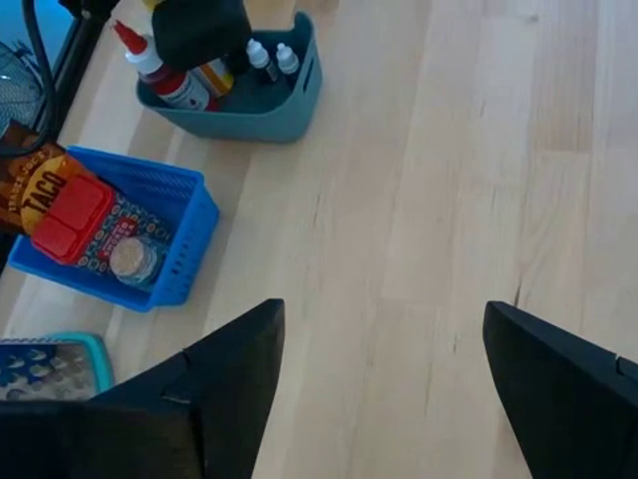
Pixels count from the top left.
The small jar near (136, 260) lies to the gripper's left.
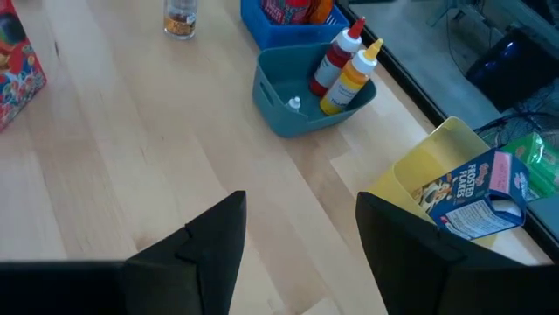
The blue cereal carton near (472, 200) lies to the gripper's right.
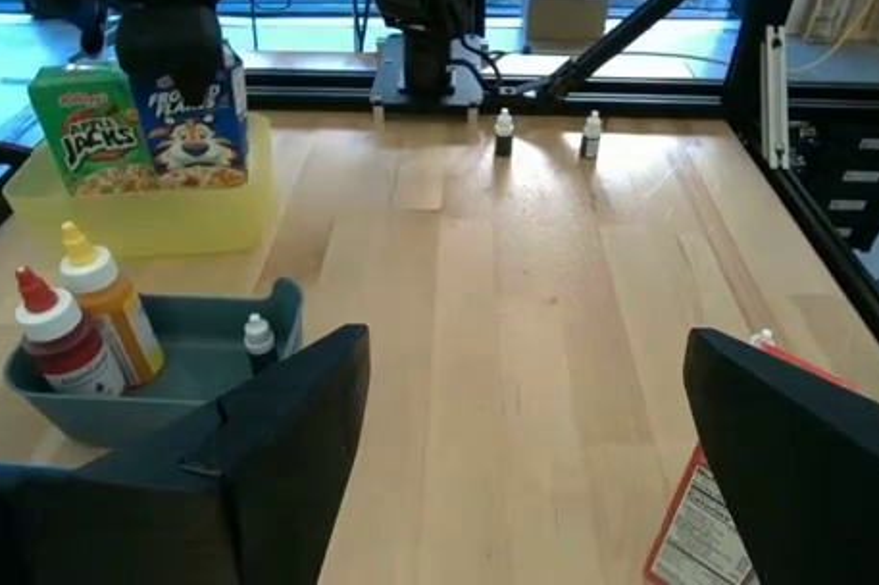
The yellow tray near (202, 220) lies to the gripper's left.
